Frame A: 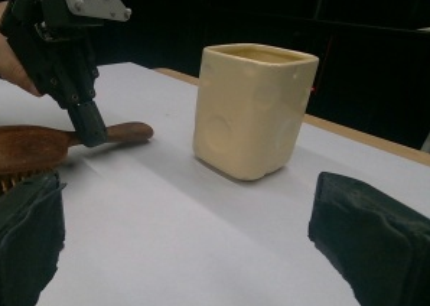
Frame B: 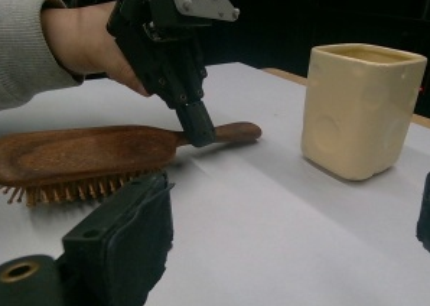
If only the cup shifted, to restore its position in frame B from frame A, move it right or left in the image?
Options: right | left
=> right
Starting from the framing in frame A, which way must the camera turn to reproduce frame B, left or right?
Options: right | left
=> left
